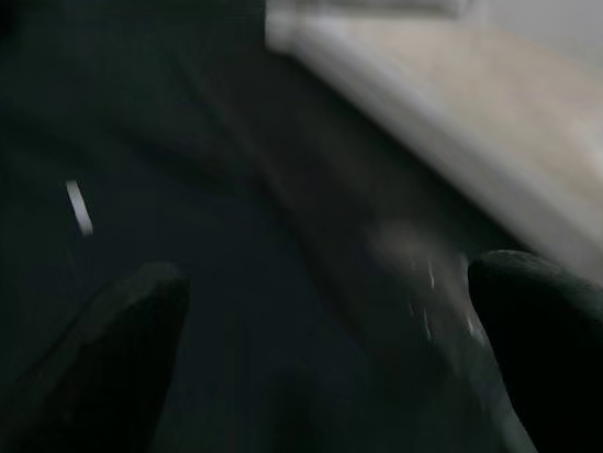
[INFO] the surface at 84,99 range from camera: 14 in
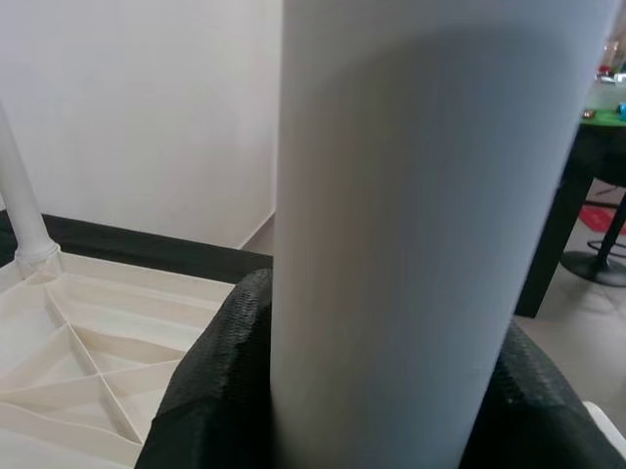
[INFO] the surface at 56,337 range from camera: 16 in
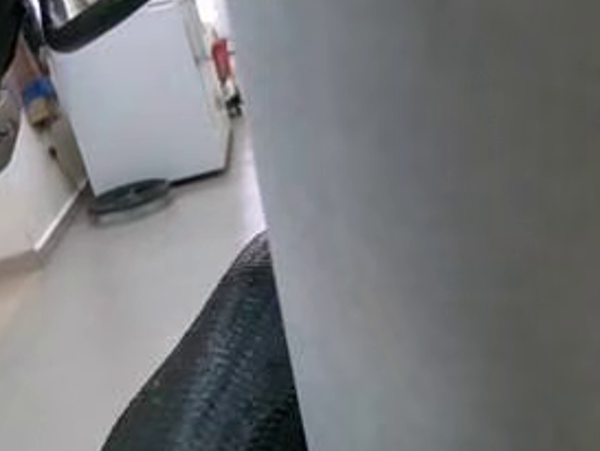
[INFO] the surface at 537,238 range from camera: 2 in
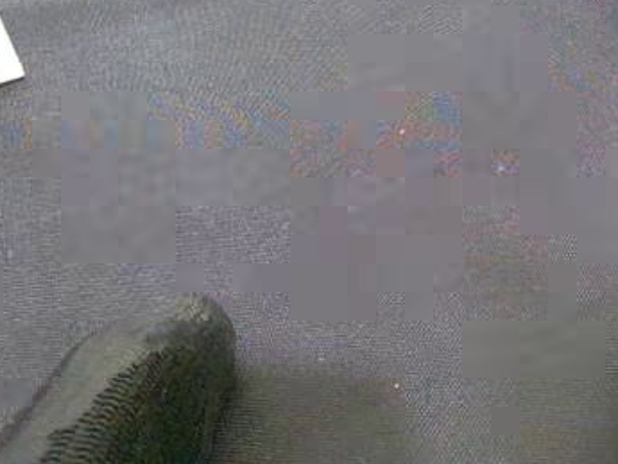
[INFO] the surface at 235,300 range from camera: 5 in
